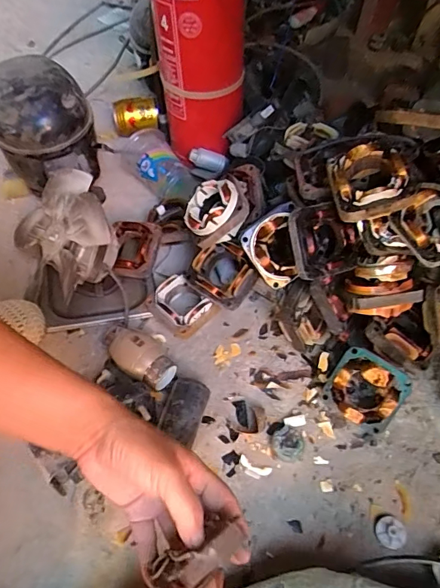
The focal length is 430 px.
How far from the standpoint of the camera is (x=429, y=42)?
876 millimetres

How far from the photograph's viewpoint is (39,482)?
489 mm

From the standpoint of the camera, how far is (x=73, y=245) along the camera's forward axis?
558mm

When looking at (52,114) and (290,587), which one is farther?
(52,114)

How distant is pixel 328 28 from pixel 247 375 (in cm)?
82.5

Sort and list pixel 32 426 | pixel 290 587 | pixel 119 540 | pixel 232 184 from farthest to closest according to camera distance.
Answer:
pixel 232 184 → pixel 119 540 → pixel 290 587 → pixel 32 426

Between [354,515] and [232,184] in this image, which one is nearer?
[354,515]

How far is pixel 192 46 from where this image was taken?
1.913ft

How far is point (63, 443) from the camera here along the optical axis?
12.82 inches

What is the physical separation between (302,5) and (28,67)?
0.650 meters

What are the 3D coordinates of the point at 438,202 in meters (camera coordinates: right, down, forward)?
(0.237, -0.099, 0.471)

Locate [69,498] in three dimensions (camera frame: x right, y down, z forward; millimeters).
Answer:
(-167, 226, 481)

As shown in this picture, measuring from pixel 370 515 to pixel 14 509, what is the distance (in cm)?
38.9

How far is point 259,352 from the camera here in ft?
1.883

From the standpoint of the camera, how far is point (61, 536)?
464 millimetres

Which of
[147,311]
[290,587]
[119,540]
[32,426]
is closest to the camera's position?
[32,426]

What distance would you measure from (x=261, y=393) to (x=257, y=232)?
200 millimetres

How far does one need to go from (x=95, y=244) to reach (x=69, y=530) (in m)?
0.325

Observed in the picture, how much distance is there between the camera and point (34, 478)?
0.491m

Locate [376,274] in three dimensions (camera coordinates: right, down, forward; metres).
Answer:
(0.175, -0.022, 0.486)

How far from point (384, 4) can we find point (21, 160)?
694 millimetres

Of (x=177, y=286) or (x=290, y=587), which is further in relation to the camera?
(x=177, y=286)

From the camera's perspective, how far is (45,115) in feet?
2.001
